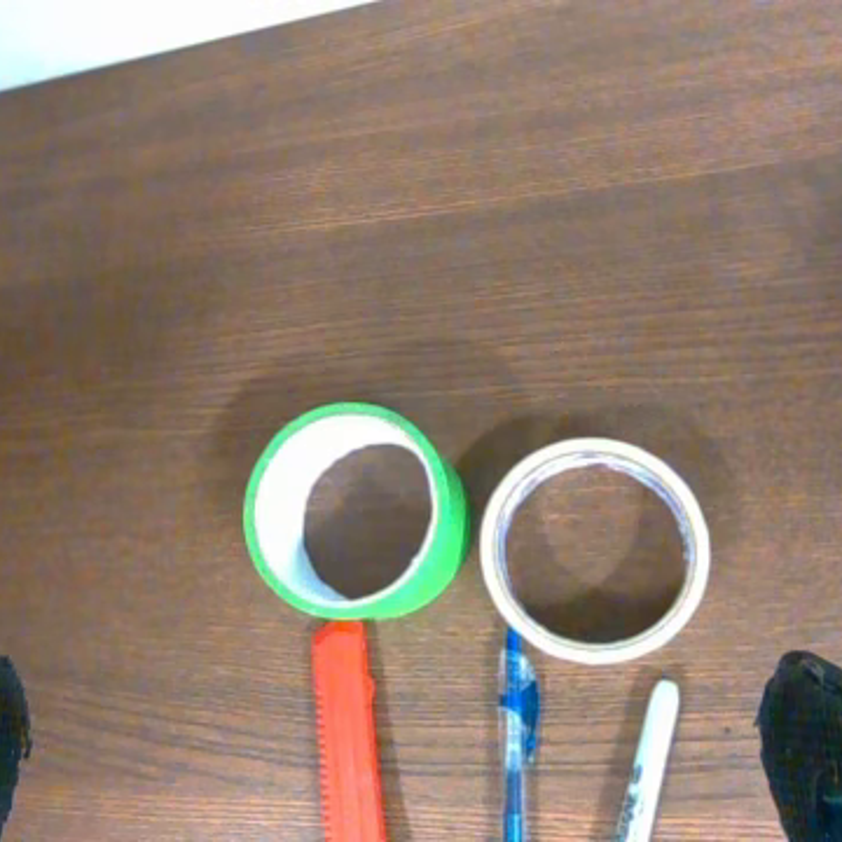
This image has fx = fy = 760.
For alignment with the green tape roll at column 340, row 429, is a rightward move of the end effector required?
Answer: No.
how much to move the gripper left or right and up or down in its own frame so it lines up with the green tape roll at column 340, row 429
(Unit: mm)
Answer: 27 mm to the left, 82 mm down.
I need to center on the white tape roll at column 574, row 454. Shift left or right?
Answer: Right.
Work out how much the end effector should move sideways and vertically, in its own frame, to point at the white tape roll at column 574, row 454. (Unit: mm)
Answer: 75 mm to the right, 84 mm down.
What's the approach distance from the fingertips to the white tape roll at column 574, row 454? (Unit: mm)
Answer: Around 217 mm.
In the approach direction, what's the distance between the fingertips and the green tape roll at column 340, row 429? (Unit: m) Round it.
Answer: Around 0.24 m.
